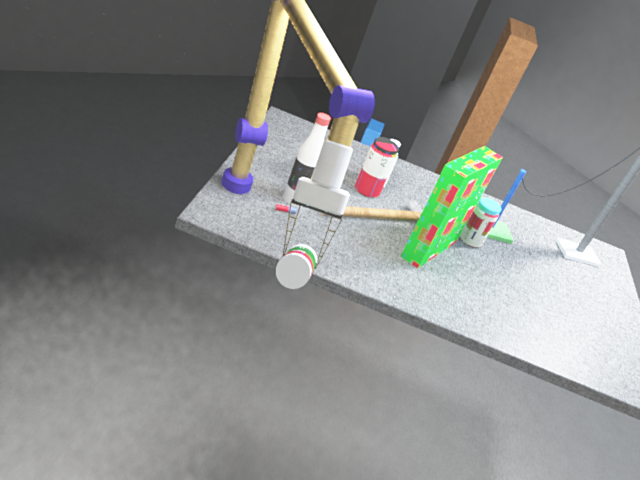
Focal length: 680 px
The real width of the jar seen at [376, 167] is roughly 0.07 m.
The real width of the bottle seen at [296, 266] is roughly 0.05 m.
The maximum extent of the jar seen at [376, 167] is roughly 0.16 m.
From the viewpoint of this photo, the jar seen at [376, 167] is 1.72 m away.
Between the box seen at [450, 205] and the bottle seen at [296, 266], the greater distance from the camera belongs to the box.
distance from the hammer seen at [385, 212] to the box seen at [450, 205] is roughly 0.25 m
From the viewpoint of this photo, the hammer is 1.70 m away.
